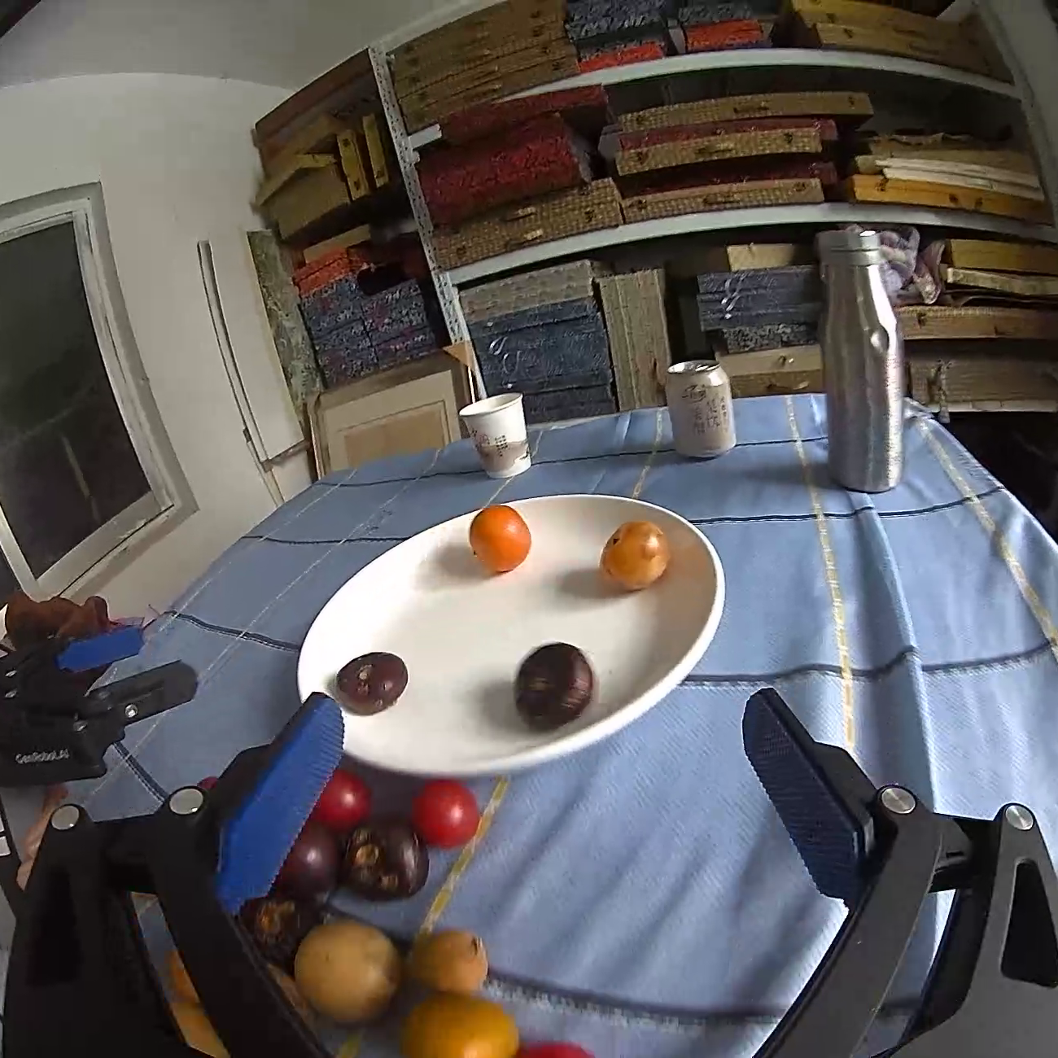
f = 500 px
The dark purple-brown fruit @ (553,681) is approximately 3.9 centimetres in width.
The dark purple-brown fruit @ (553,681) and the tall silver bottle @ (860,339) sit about 32.8 centimetres from each other.
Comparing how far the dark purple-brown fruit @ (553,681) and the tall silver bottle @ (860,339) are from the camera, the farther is the tall silver bottle.
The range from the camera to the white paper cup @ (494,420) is 52.8 centimetres.
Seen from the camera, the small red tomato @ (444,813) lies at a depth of 18.2 centimetres.
